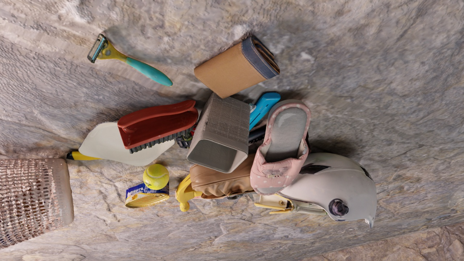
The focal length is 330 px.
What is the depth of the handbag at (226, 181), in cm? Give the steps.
Opposite edges: (191, 184), (250, 172)
Real span across the line of sight ≈ 15.3 cm
Span in pixels = sqrt((250 - 191)^2 + (184 - 172)^2) = 60 px
Distance from the camera = focal length * real span / span in pixels = 330 * 15.3 / 60 = 84.2 cm
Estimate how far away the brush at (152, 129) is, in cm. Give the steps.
Opposite edges: (121, 136), (197, 110)
Real span across the line of sight ≈ 14.6 cm
Span in pixels = sqrt((197 - 121)^2 + (136 - 110)^2) = 80 px
Distance from the camera = focal length * real span / span in pixels = 330 * 14.6 / 80 = 60.2 cm
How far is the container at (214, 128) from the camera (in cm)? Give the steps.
Opposite edges: (235, 99), (212, 169)
Real span across the line of sight ≈ 13.6 cm
Span in pixels = sqrt((235 - 212)^2 + (169 - 99)^2) = 74 px
Distance from the camera = focal length * real span / span in pixels = 330 * 13.6 / 74 = 60.6 cm
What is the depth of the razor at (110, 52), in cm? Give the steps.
Opposite edges: (96, 38), (171, 85)
Real span across the line of sight ≈ 13.5 cm
Span in pixels = sqrt((171 - 96)^2 + (85 - 38)^2) = 89 px
Distance from the camera = focal length * real span / span in pixels = 330 * 13.5 / 89 = 50.1 cm
